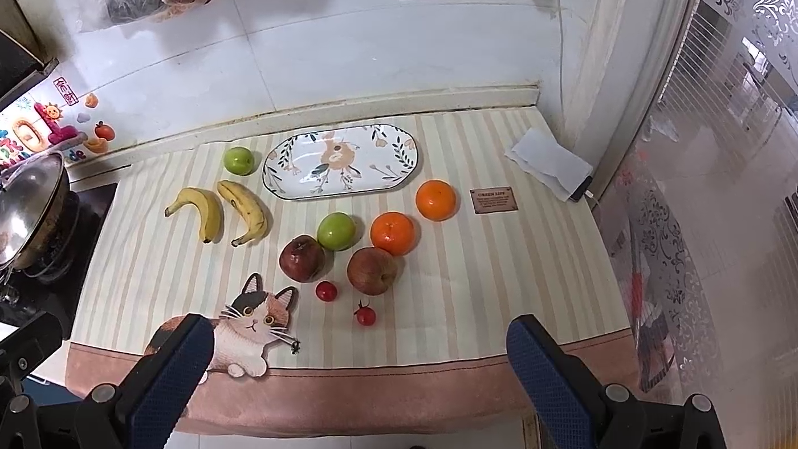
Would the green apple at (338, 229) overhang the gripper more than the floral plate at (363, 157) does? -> no
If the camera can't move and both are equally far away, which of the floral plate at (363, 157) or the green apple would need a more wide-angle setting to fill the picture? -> the floral plate
